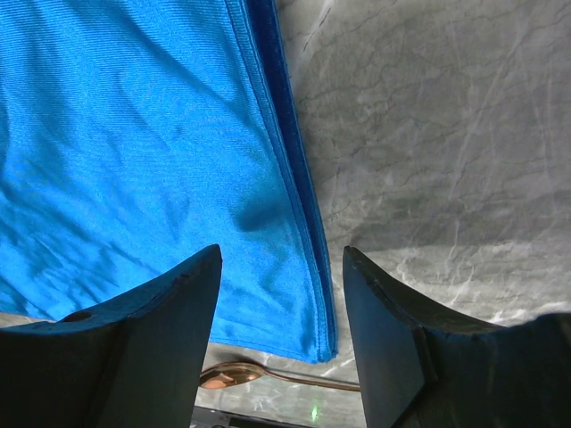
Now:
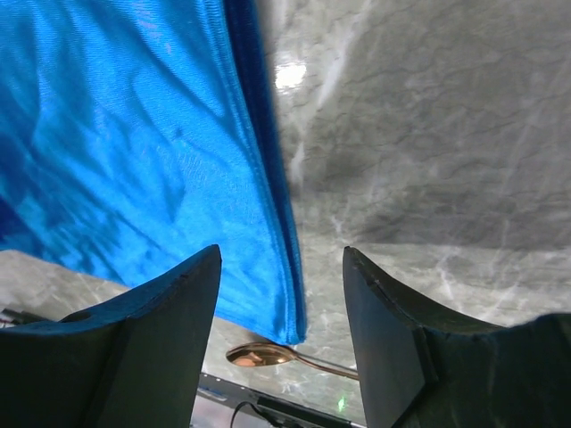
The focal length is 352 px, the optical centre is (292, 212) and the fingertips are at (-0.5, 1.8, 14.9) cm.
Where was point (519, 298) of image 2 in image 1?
[473, 291]
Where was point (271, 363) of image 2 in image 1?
[242, 381]
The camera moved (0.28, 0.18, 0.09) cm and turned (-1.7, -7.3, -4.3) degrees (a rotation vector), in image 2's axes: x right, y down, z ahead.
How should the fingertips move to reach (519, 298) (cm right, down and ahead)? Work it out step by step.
Same point in image 1: (473, 291)
Lens distortion: small
With the camera's turn undone = (473, 291) rotated by (1.7, 7.3, 4.3) degrees = (526, 302)
Shift in x = 526 - 519 = 7 px, too small to triangulate
Depth by eye: about 14.4 cm
Right of the camera = (x - centre x) * depth / focal length = (519 - 292) * 14.4 / 352 = 9.3 cm
Down from the camera = (y - centre y) * depth / focal length = (298 - 212) * 14.4 / 352 = 3.5 cm
From the fingertips = (right, down, depth) - fingertips = (9.3, 3.5, 14.4) - (-0.5, 1.8, 14.9) = (9.8, 1.7, -0.5) cm
Between the fingers? no
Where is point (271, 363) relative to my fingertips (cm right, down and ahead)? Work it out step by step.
Same point in image 1: (242, 381)
Lens distortion: small
With the camera's turn undone = (242, 381) rotated by (1.7, 7.3, 4.3) degrees = (276, 364)
Shift in x = 276 - 271 = 5 px, too small to triangulate
Depth by eye: about 28.8 cm
Right of the camera = (x - centre x) * depth / focal length = (271 - 292) * 28.8 / 352 = -1.7 cm
Down from the camera = (y - centre y) * depth / focal length = (363 - 212) * 28.8 / 352 = 12.4 cm
From the fingertips = (right, down, depth) - fingertips = (-1.7, 12.4, 28.8) - (-0.5, 1.8, 14.9) = (-1.2, 10.6, 13.9) cm
Between the fingers? no
